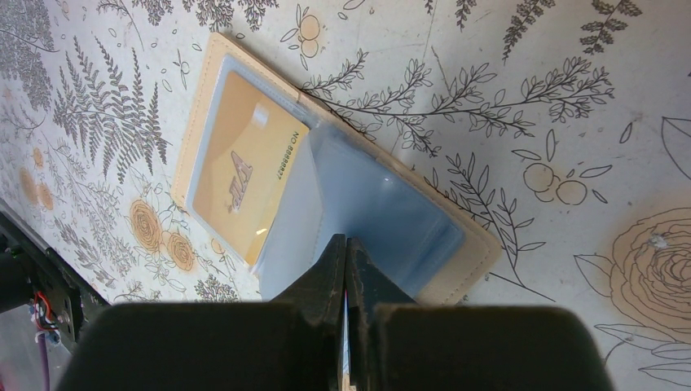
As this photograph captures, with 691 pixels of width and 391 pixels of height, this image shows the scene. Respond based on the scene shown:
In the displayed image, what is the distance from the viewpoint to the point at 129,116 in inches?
9.06

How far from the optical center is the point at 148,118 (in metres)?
0.219

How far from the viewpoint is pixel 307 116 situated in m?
0.151

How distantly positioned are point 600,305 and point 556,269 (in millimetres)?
17

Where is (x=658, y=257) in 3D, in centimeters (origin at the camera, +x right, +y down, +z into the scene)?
(9.1, 1.7, 10.2)

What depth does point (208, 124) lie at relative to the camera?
189 mm

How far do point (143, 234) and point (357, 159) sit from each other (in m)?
0.196

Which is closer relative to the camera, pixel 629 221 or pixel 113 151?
pixel 629 221

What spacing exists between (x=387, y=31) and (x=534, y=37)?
0.162ft

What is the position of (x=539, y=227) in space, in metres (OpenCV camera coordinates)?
(0.063, 0.009, 0.117)

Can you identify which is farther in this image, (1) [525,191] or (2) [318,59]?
(2) [318,59]

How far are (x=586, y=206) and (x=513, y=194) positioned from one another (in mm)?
21

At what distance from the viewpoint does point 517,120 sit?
4.43 inches

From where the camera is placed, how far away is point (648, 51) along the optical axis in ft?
0.304

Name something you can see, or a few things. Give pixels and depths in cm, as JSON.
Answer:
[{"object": "tan credit card", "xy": [244, 175], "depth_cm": 18.1}]

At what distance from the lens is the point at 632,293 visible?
4.22 inches

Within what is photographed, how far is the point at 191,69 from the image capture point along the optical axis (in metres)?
0.187
